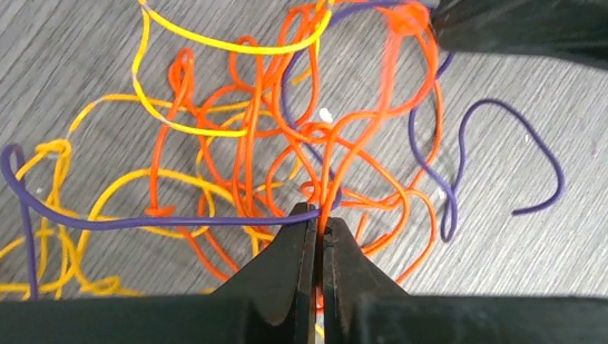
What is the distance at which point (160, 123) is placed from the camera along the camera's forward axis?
159 millimetres

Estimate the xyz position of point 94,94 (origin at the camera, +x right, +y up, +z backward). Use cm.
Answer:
(-6.5, 2.4, -15.1)

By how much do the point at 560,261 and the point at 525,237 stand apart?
0.092ft

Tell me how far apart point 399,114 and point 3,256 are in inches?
5.59

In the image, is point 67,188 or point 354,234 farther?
point 354,234

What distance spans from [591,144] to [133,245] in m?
0.207

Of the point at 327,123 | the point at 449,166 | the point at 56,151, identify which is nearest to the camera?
the point at 56,151

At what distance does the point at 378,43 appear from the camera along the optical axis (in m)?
0.179

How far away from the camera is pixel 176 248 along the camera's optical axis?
0.168 metres

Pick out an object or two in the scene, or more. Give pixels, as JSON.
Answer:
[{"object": "cables", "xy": [246, 156]}]

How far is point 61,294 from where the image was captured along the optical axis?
15.8 cm

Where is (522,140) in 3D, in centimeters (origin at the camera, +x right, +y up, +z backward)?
(9.8, 1.4, -20.8)

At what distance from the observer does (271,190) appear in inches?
6.83

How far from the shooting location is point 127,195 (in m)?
0.160

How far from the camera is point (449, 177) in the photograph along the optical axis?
19.9 centimetres

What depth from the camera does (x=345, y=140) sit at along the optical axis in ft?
0.591

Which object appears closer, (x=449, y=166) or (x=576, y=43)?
(x=576, y=43)

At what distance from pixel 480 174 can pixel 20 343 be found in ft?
0.642
